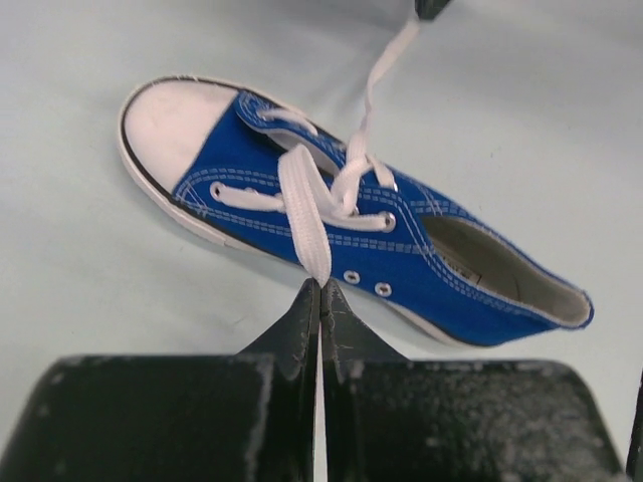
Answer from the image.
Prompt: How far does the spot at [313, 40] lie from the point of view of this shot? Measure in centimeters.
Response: 26.7 centimeters.

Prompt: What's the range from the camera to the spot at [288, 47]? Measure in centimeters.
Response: Looks like 26.4 centimeters.

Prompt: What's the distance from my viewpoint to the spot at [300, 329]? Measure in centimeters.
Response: 9.6 centimeters, roughly.

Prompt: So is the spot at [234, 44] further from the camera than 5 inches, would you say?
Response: Yes

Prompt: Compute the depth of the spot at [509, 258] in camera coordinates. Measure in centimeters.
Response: Somewhere near 19.5 centimeters.

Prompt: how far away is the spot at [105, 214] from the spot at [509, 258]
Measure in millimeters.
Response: I get 226 millimeters.

